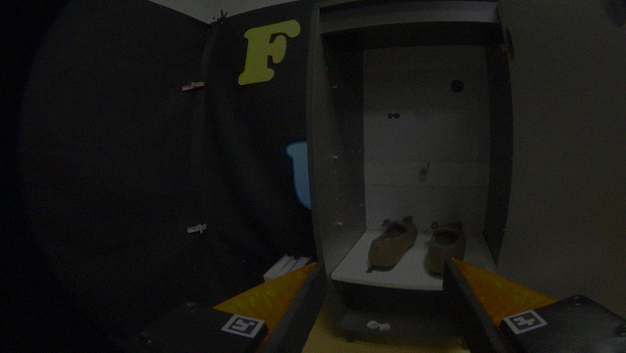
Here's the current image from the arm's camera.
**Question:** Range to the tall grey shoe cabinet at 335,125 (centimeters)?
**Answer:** 51.9

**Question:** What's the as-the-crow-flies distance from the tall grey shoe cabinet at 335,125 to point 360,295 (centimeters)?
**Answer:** 54.6

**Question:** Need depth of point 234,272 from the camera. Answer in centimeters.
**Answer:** 111.9

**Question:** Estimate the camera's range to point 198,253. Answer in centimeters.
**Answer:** 106.1

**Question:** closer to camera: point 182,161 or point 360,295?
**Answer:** point 360,295

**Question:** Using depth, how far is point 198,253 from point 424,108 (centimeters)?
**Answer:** 115.7

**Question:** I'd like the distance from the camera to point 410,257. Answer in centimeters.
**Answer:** 51.2

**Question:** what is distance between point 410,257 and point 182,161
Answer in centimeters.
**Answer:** 98.1

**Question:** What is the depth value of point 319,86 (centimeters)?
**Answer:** 44.6

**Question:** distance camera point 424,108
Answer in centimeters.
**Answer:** 59.9

